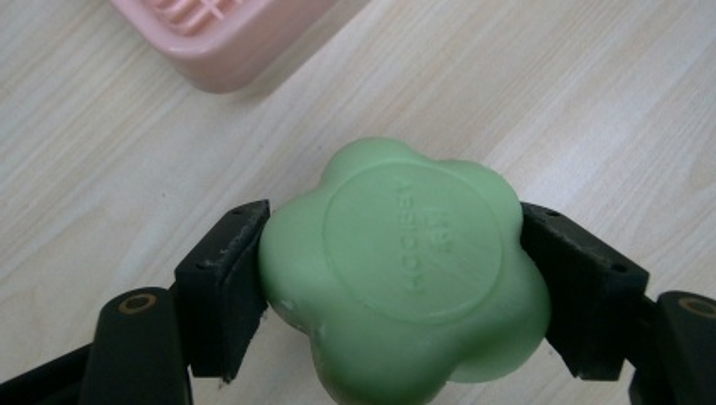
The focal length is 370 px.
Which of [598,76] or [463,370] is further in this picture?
[598,76]

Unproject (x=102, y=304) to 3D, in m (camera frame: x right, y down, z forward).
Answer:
(-0.111, 0.044, 0.157)

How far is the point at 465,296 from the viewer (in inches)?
2.82

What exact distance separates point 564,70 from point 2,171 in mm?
252

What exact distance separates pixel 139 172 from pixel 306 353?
0.107 meters

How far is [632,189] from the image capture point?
16.4cm

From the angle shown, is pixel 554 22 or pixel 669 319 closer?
pixel 669 319

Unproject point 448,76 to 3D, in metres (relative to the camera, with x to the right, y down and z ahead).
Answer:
(0.040, -0.056, 0.163)

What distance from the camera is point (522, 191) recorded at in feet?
0.534

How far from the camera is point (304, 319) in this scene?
0.073 m

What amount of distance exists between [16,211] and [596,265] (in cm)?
21.3

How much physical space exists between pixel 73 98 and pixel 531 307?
193mm

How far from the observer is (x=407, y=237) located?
0.249 ft

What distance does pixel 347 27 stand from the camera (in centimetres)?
16.3

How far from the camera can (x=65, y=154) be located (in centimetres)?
15.9

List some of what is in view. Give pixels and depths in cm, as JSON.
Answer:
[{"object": "green flower-shaped soap", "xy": [404, 270], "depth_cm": 7.3}]

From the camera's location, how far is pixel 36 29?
0.160 meters

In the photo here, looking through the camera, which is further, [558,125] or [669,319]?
[558,125]
